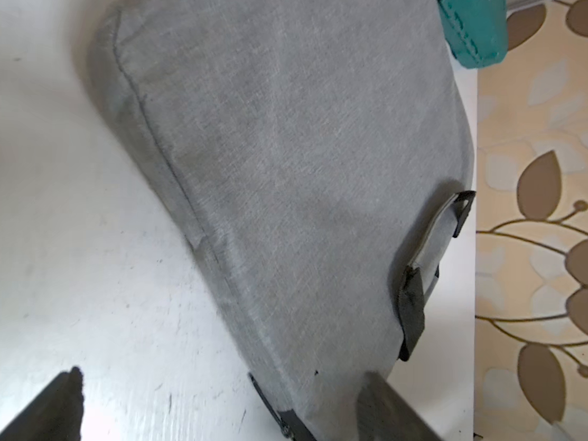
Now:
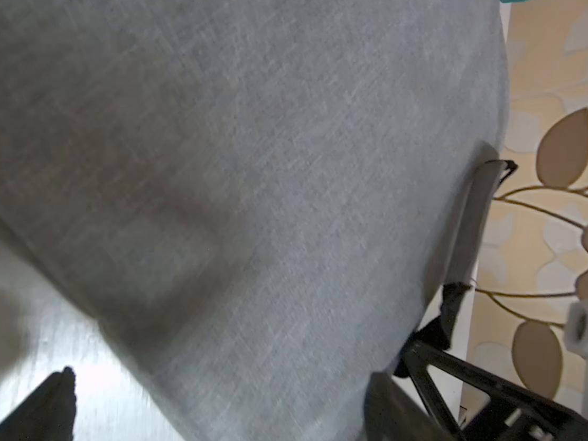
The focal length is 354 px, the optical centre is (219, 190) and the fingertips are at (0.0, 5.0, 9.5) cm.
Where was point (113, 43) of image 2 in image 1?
[217, 103]
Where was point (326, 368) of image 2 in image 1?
[335, 321]
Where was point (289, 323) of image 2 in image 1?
[306, 275]
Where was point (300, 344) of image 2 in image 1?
[314, 294]
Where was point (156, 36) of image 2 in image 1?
[235, 95]
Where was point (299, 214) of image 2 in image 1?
[309, 202]
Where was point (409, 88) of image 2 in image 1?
[378, 130]
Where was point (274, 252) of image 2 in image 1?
[295, 223]
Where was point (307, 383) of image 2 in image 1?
[321, 326]
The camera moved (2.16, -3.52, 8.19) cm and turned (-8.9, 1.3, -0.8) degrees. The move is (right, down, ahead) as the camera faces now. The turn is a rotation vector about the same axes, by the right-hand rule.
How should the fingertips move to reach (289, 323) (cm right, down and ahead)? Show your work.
Same point in image 1: (306, 275)
Lens distortion: small
With the camera's turn undone = (306, 275) rotated by (8.9, -1.3, 0.8) degrees = (295, 219)
Parallax in y = 219 - 323 = -104 px
Pixels from centre = 219 - 190 = 29 px
Depth = (focal length * move down - pixels from centre * move ahead) / parallax = (354 * (-3.52) - 29 * 8.19) / (-104) = (-1246.08 - 237.51) / (-104) = -1483.59 / (-104) = 14.3 cm
Right of the camera ≈ 2.8 cm
Down from the camera ≈ 5.0 cm
Offset = (right, down, depth) - fingertips = (2.8, 5.0, 14.3) - (0.0, 5.0, 9.5) = (2.8, 0.0, 4.8) cm
Between the fingers? no
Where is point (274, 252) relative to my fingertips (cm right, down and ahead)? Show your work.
Same point in image 1: (295, 223)
Lens distortion: small
With the camera's turn undone = (295, 223) rotated by (8.9, -1.3, 0.8) degrees = (286, 169)
Parallax in y = 169 - 252 = -83 px
Pixels from centre = 169 - 190 = -21 px
Depth = (focal length * move down - pixels from centre * move ahead) / parallax = (354 * (-3.52) - (-21) * 8.19) / (-83) = (-1246.08 - (-171.99)) / (-83) = -1074.09 / (-83) = 12.9 cm
Right of the camera ≈ 2.0 cm
Down from the camera ≈ 2.1 cm
Offset = (right, down, depth) - fingertips = (2.0, 2.1, 12.9) - (0.0, 5.0, 9.5) = (2.0, -2.9, 3.4) cm
Between the fingers? no
